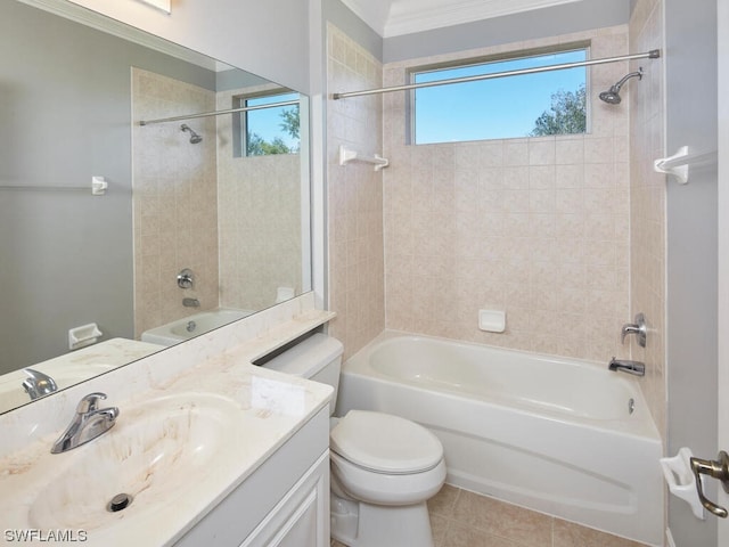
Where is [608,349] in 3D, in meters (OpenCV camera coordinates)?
(1.45, 0.45, 2.34)

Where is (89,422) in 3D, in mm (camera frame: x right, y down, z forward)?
(-647, 349, 931)

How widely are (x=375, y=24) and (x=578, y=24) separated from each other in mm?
1194

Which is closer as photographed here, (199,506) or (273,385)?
(199,506)

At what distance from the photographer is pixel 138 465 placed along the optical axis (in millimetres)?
973

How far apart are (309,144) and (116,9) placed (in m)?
1.00

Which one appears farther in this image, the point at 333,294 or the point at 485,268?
the point at 485,268

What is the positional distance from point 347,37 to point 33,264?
1.97 m

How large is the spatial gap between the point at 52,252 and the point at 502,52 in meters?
2.54

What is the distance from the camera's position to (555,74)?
2.39m

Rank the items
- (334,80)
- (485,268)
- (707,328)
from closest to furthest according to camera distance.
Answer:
(707,328)
(334,80)
(485,268)

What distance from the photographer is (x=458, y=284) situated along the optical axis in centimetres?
268

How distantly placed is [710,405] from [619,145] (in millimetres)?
1620

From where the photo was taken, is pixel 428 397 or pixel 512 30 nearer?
pixel 428 397

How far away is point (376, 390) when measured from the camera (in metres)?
2.13

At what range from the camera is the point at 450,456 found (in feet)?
6.65

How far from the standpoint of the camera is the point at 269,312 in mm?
1767

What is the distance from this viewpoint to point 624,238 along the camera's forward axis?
2258 millimetres

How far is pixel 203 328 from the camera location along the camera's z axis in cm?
146

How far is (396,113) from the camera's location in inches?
107

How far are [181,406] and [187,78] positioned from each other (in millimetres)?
1100

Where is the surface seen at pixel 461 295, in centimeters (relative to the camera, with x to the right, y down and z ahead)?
(66, 15, 268)

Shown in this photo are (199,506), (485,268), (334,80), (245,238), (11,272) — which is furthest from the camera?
(485,268)
